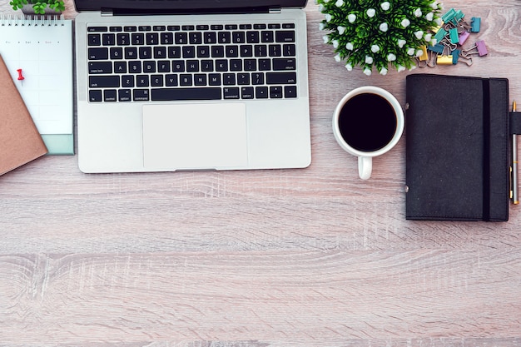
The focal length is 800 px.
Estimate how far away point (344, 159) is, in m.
1.063
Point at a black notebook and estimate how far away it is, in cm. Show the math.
Pixel: (457, 147)
Opposite edges: (455, 76), (460, 219)
Size in pixels = √((460 - 455)² + (219 - 76)²) = 143 px
Physical size ≈ 18.9 cm
Distance = focal length × physical size / size in pixels = 800 × 18.9 / 143 = 105.7 cm
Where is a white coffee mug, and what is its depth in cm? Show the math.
Pixel: (368, 125)
Opposite edges: (360, 177), (374, 86)
Size in pixels = √((374 - 360)² + (177 - 86)²) = 92 px
Physical size ≈ 11.8 cm
Distance = focal length × physical size / size in pixels = 800 × 11.8 / 92 = 102.6 cm
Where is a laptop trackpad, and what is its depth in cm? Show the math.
Pixel: (195, 136)
Opposite edges: (143, 136), (245, 136)
Size in pixels = 245 - 143 = 102 px
Physical size ≈ 13.4 cm
Distance = focal length × physical size / size in pixels = 800 × 13.4 / 102 = 105.1 cm
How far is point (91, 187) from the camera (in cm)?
104.9
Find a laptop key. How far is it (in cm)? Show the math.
Pixel: (186, 94)
Opposite edges: (151, 95), (220, 92)
Size in pixels = √((220 - 151)² + (95 - 92)²) = 69 px
Physical size ≈ 9.0 cm
Distance = focal length × physical size / size in pixels = 800 × 9.0 / 69 = 104.3 cm
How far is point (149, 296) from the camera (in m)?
1.044
